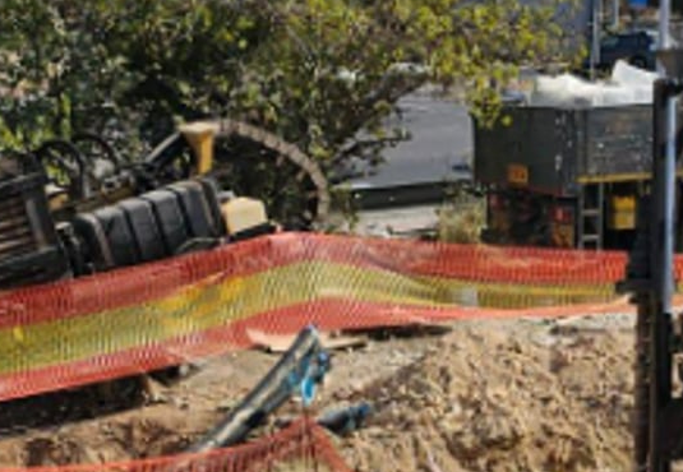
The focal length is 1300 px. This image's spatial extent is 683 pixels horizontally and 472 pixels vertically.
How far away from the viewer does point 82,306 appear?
29.0 feet

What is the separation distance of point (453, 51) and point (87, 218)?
4.44 m

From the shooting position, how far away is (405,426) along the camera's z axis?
7.35m

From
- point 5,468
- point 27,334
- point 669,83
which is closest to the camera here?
point 669,83

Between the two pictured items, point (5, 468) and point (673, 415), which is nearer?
point (673, 415)

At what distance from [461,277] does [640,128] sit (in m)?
2.93

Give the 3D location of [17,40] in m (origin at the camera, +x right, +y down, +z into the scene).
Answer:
(-2.75, -1.66, 11.01)

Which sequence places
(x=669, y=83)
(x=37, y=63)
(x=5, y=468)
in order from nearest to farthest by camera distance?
1. (x=669, y=83)
2. (x=5, y=468)
3. (x=37, y=63)

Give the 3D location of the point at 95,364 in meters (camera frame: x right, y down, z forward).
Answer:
(-1.65, 0.85, 8.79)

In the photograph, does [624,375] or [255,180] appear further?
[255,180]

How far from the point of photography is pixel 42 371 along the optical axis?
8696 mm

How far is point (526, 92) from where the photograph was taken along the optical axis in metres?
13.2

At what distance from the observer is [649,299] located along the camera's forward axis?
561 centimetres

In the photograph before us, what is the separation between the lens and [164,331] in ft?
29.4

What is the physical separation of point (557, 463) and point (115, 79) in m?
5.82

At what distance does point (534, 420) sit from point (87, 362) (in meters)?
3.11

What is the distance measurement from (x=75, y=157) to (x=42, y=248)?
201 cm

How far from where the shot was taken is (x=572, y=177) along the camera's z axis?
12388 mm

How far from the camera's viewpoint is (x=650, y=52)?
3348cm

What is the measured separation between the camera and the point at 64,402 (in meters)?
8.98

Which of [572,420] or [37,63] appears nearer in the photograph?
[572,420]

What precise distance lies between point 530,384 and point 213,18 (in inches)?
213

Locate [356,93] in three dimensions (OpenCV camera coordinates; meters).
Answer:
(0.15, -1.37, 12.42)
